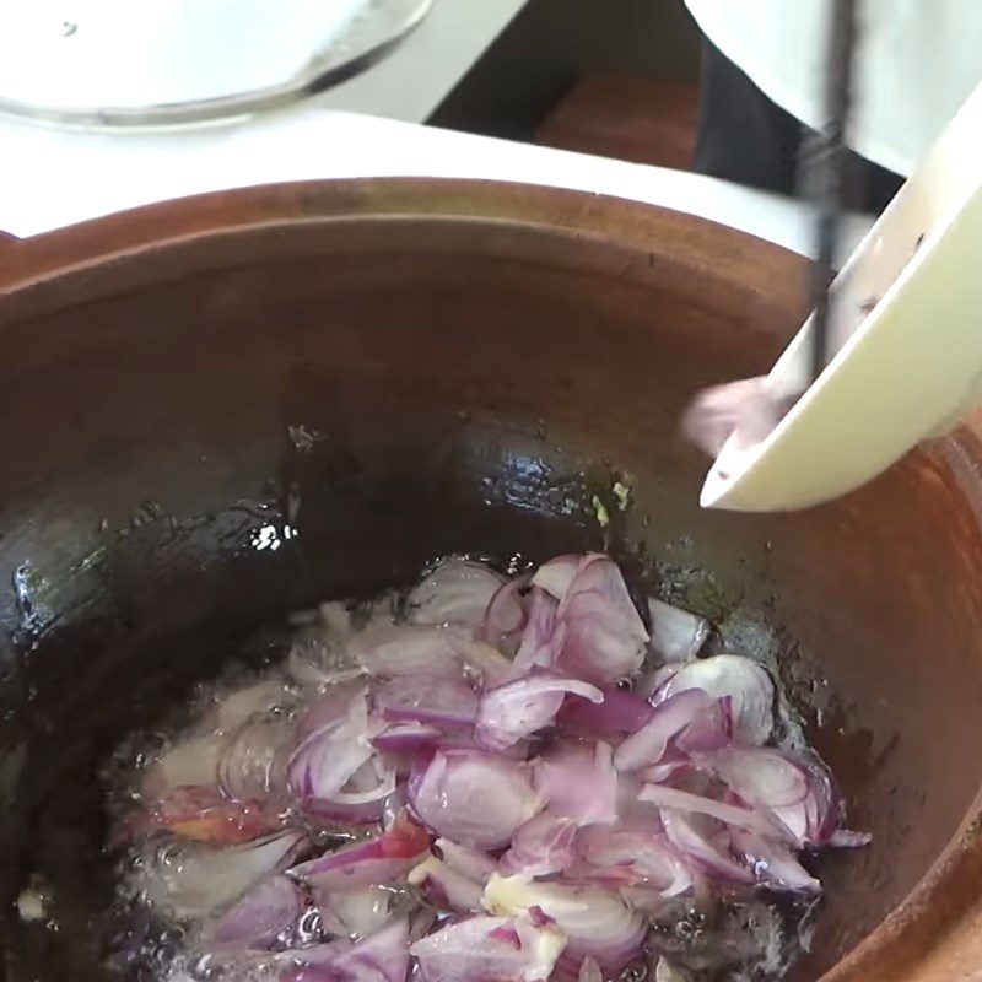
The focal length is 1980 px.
the sliced red onion at (214, 873) longest dimension (centimetres): 4
